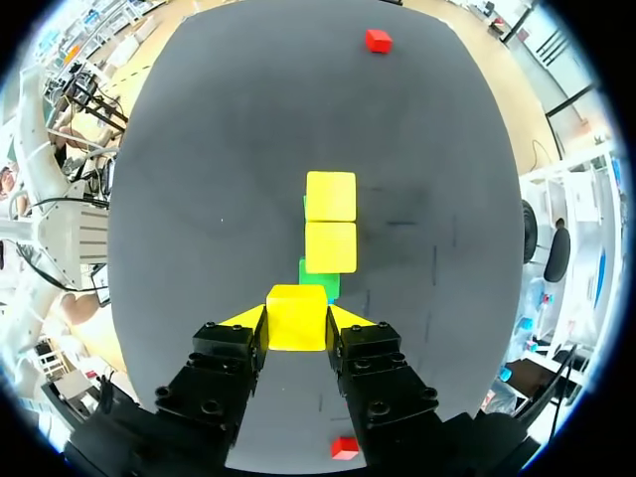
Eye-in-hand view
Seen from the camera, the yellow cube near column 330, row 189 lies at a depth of 4.9 inches.
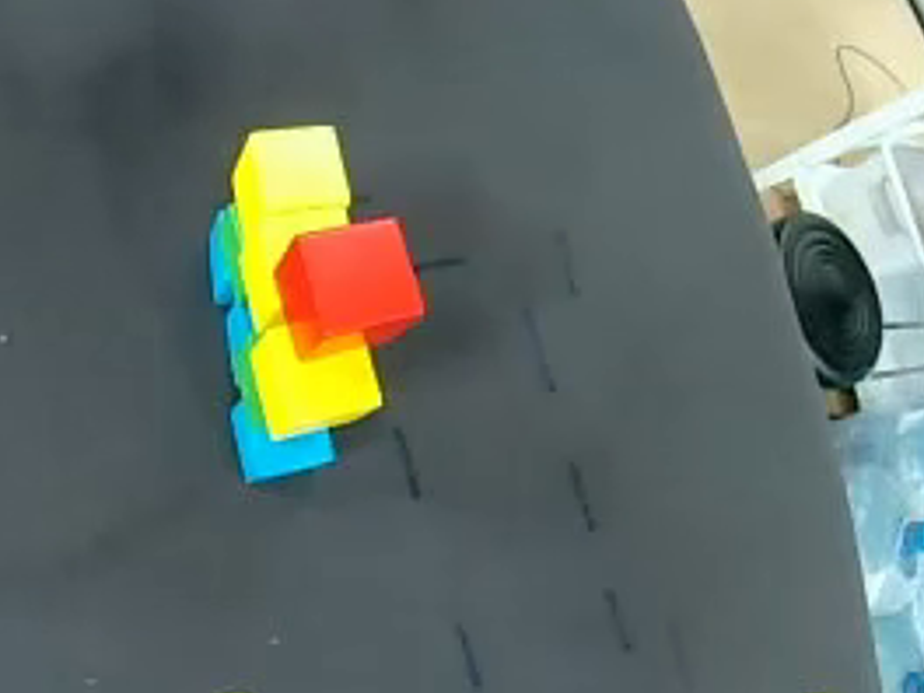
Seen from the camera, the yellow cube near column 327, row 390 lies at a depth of 8.4 inches.
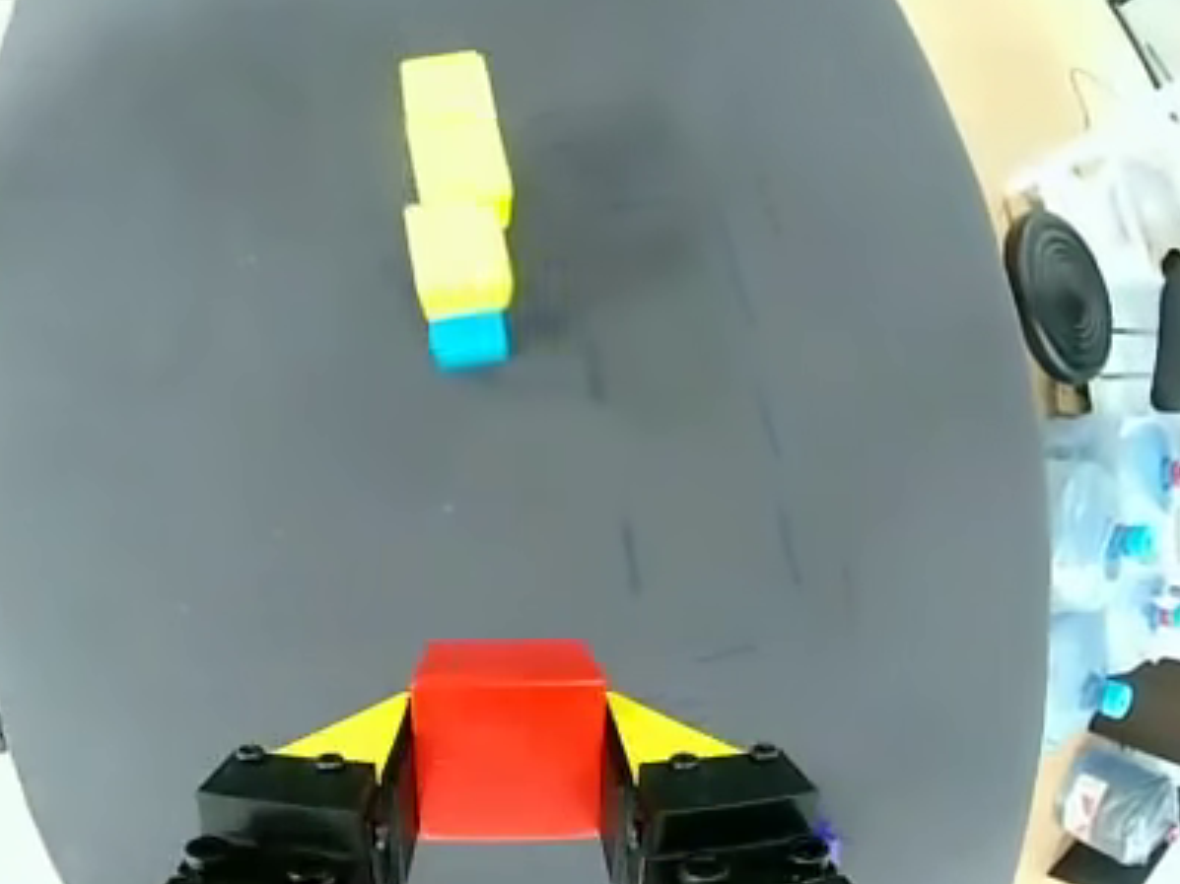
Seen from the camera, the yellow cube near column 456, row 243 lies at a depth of 7.7 inches.
